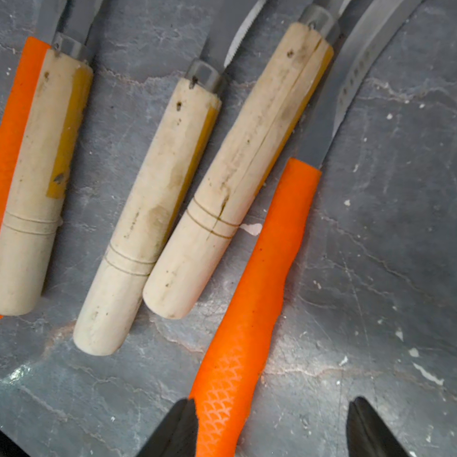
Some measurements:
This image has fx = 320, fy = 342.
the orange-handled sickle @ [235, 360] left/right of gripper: left
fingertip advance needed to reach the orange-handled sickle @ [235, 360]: 0.038 m
